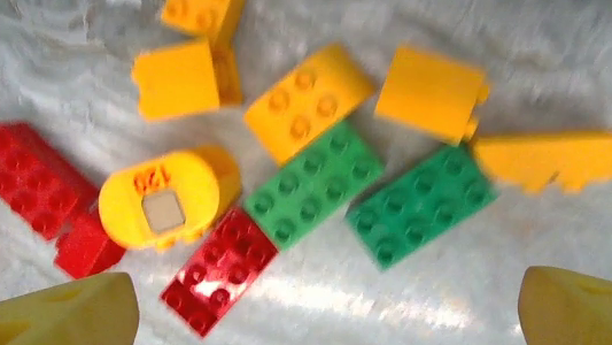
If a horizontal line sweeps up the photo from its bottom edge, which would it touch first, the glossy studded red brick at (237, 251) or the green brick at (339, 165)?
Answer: the glossy studded red brick
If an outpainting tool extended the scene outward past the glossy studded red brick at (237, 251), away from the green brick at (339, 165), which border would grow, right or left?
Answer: left
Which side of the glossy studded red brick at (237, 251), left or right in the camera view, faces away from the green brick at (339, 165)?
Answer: left
